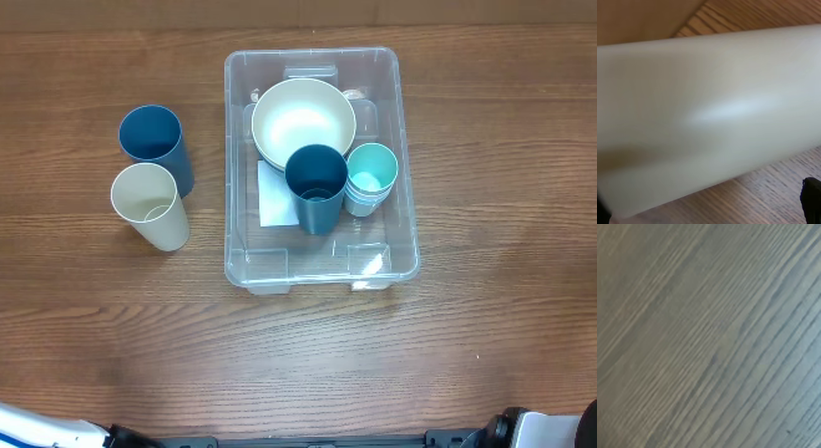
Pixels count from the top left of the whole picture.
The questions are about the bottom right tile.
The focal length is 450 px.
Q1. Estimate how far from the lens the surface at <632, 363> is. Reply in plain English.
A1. It's roughly 47.4 cm from the lens.

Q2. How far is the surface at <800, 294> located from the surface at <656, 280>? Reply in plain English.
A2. That's roughly 15.4 cm.

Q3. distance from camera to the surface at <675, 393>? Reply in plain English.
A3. Estimated at 44.8 cm.

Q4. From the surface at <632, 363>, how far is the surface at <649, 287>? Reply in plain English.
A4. Somewhere around 8.1 cm.

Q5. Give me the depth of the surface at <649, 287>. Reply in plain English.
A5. The surface at <649, 287> sits about 46.6 cm away.

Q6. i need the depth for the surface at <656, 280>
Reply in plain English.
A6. Looks like 46.3 cm.

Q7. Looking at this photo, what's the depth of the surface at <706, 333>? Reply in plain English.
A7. Estimated at 43.4 cm.

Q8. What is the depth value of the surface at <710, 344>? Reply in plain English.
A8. Roughly 43.1 cm.

